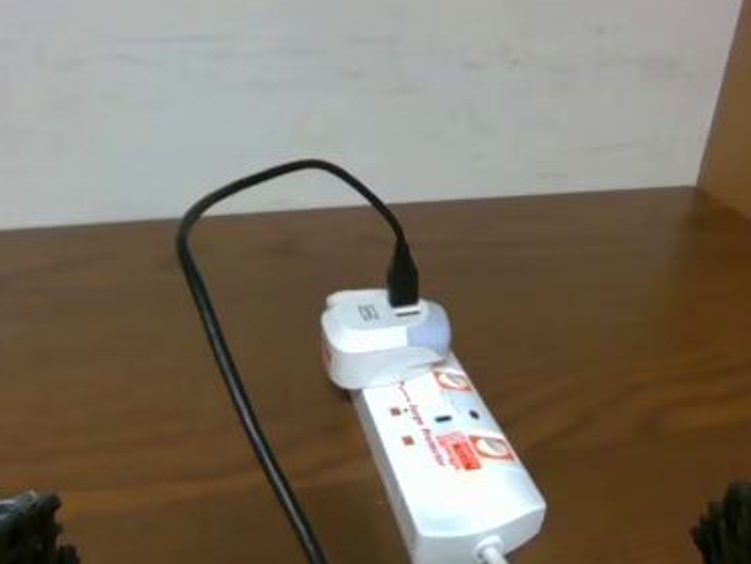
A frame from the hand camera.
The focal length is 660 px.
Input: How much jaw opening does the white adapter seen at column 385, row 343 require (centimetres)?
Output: approx. 6.9 centimetres
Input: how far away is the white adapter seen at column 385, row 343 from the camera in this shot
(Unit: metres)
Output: approx. 0.349 metres
